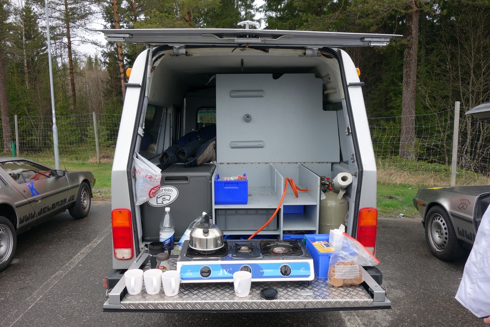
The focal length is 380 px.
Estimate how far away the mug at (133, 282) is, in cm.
178.2
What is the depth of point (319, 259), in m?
2.119
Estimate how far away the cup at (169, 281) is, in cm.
184.0
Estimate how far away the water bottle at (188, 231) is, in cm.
231.0
